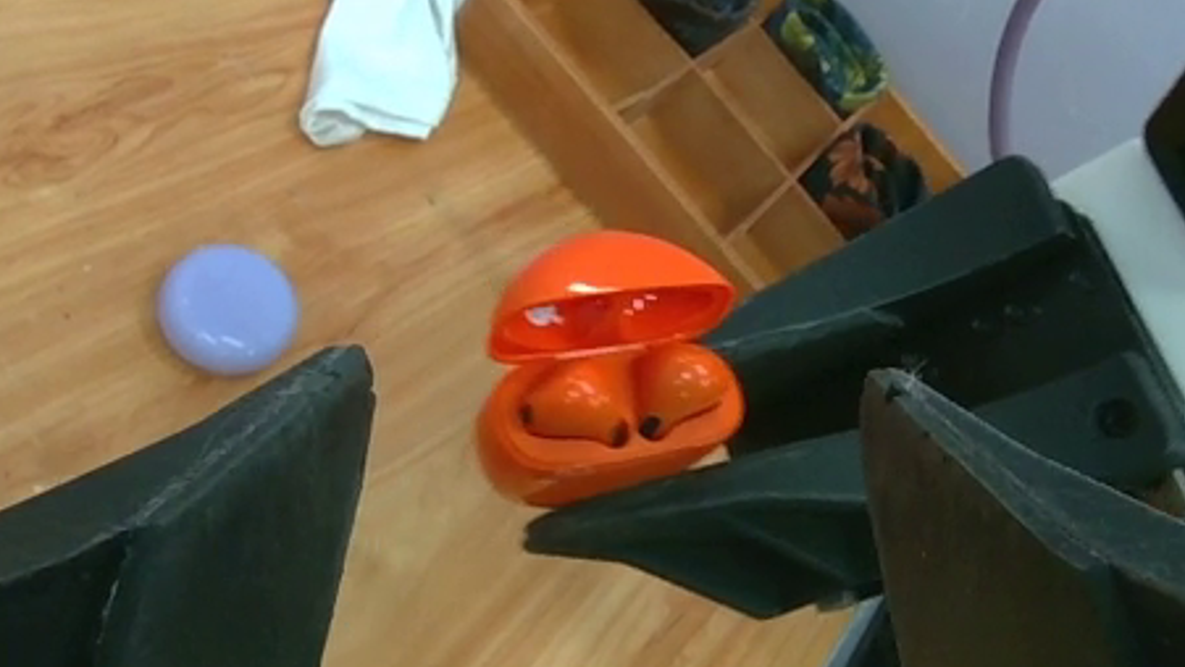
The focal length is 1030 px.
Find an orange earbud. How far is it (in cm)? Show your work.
Pixel: (681, 376)
Endpoints: (638, 404), (718, 358)
Span in the image = √((718 − 638)² + (404 − 358)²) = 92 px
Physical span ≈ 1.7 cm
Distance from the camera = focal length × physical span / span in the image = 1030 × 1.7 / 92 = 19.0 cm
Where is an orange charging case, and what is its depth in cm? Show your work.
Pixel: (610, 295)
Endpoints: (595, 232), (614, 488)
Span in the image = √((614 − 595)² + (488 − 232)²) = 257 px
Physical span ≈ 4.6 cm
Distance from the camera = focal length × physical span / span in the image = 1030 × 4.6 / 257 = 18.4 cm
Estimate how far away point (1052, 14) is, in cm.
63.5
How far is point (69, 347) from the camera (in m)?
0.346
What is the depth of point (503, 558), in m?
0.404
